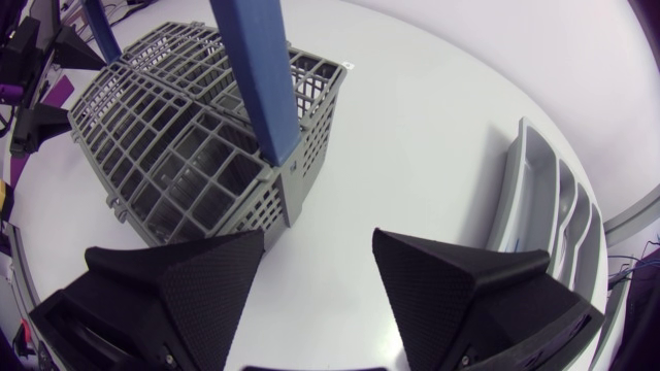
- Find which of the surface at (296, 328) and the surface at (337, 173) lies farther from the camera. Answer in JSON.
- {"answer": "surface at (337, 173)"}
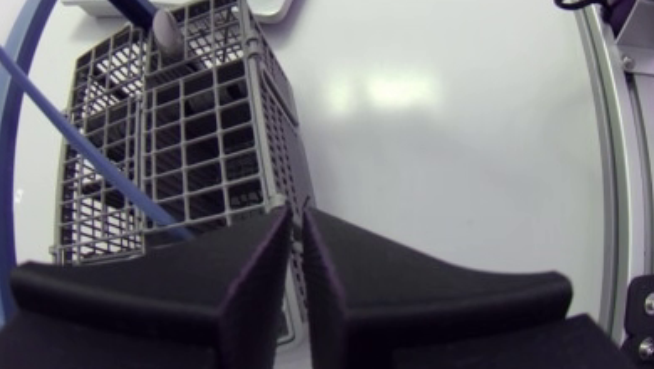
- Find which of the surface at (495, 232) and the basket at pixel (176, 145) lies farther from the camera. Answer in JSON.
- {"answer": "surface at (495, 232)"}
